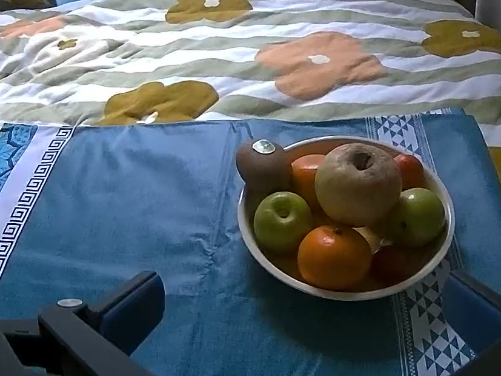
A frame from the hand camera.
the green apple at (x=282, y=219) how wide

4.8 cm

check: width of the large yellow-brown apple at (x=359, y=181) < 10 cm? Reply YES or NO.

YES

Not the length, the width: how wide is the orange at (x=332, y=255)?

6.0 cm

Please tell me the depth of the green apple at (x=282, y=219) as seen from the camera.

38.0 cm

